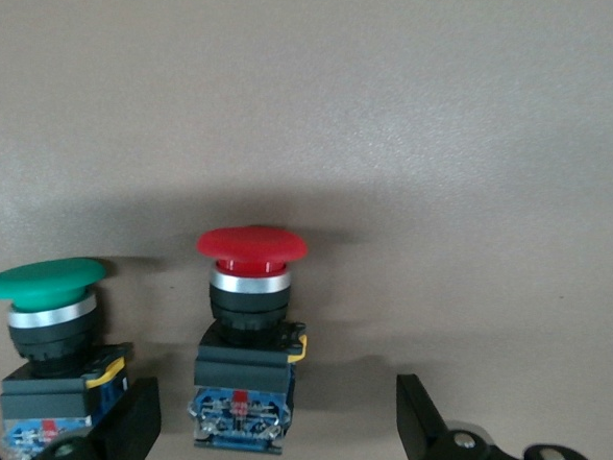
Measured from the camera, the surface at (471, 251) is sixteen centimetres away.
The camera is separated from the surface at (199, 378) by fourteen centimetres.
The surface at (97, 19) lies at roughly sixteen centimetres from the camera.
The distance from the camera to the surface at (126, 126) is sixteen centimetres.
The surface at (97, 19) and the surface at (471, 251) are seventeen centimetres apart.
